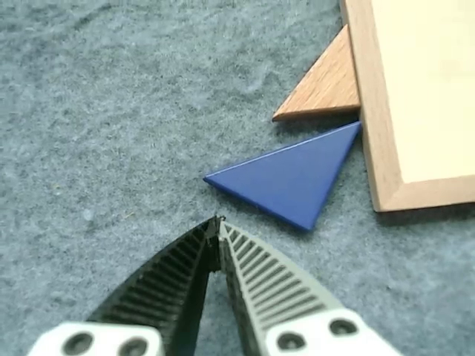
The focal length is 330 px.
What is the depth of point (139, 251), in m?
0.141
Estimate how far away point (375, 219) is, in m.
0.132
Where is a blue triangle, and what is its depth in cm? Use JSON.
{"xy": [289, 179], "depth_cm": 13.0}
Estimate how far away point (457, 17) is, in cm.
13.6
